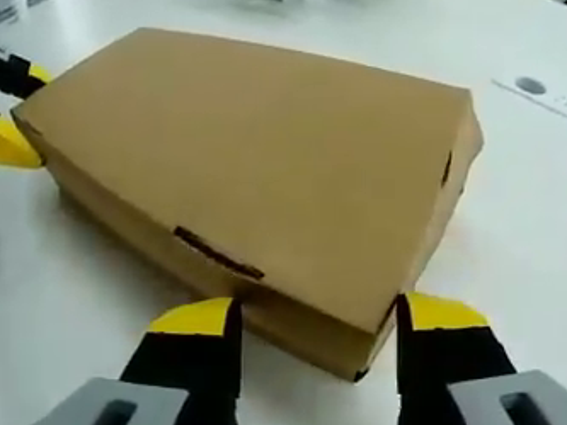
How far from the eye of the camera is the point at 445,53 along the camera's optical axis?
0.398 m

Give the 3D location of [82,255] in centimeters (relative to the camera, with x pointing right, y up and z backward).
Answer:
(-15.0, -3.9, -24.0)

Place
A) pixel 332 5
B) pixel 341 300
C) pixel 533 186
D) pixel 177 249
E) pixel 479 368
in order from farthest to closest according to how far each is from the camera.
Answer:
1. pixel 332 5
2. pixel 533 186
3. pixel 177 249
4. pixel 341 300
5. pixel 479 368

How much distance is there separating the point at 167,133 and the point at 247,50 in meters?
0.095

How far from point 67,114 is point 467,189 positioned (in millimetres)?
287

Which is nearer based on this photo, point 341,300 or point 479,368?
point 479,368

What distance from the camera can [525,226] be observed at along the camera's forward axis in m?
0.217

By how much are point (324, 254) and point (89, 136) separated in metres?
0.144

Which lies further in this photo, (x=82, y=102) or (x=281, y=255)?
(x=82, y=102)

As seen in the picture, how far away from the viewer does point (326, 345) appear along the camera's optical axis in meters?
0.126

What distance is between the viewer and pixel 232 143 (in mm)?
159

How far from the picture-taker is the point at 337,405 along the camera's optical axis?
0.165m

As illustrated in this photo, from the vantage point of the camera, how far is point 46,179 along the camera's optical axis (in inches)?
11.85

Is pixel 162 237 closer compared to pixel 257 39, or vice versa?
pixel 162 237

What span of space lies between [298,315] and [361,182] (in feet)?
0.181

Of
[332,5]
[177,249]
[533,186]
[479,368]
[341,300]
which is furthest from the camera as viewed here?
[332,5]

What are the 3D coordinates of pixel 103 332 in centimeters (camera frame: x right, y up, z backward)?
(-11.4, -8.1, -20.0)

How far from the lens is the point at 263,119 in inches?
6.61

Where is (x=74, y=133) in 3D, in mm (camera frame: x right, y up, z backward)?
(-122, 39, -179)

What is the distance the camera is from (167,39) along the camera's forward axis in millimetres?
255

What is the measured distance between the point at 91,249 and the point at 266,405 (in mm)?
168

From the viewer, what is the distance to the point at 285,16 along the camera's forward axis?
20.59 inches

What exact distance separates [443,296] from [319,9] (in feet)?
1.716
